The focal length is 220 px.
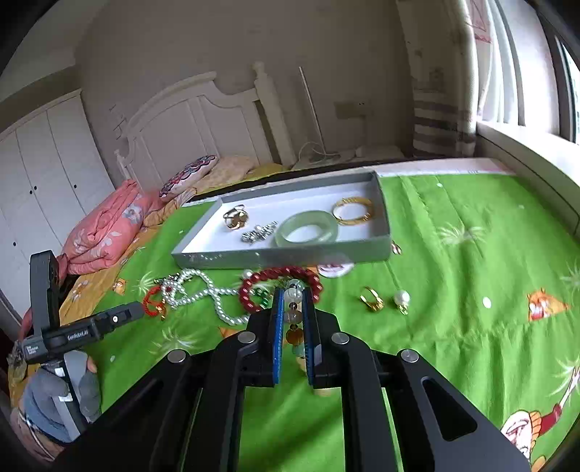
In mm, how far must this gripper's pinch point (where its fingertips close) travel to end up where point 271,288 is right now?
105

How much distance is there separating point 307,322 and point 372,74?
3.567 feet

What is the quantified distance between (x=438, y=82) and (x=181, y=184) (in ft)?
3.695

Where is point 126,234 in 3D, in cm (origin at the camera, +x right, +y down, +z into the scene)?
(-86.1, -2.8, 92.8)

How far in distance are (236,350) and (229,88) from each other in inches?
49.69

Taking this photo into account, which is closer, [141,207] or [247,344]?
[247,344]

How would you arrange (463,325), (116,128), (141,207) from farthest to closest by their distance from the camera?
1. (116,128)
2. (141,207)
3. (463,325)

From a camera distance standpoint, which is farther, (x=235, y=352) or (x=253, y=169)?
(x=253, y=169)

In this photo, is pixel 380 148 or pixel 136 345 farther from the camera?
pixel 380 148

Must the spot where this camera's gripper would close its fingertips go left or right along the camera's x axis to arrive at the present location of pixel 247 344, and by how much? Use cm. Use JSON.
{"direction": "left", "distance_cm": 1.7}

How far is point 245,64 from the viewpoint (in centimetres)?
85.1

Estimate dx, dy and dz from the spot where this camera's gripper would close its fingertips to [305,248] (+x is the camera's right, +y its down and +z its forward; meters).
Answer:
(0.012, -0.028, 0.096)

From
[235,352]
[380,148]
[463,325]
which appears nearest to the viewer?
[235,352]

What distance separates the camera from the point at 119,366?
0.179m

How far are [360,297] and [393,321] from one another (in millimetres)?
39

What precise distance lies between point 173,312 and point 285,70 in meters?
1.089

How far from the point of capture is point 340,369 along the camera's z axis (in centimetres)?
6.5

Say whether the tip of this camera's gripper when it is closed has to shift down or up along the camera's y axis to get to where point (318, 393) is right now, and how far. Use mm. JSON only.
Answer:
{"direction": "down", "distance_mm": 72}

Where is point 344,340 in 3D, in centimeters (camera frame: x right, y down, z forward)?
(1.9, 3.6, 7.4)

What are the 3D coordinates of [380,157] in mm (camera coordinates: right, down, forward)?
(370, -346, 837)

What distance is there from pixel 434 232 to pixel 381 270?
85 mm

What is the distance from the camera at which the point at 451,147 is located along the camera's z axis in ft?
1.830

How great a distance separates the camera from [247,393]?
0.464 feet

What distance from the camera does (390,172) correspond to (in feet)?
1.217

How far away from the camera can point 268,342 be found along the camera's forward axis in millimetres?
76

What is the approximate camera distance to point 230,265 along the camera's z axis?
26.8 centimetres

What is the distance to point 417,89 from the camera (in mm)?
552
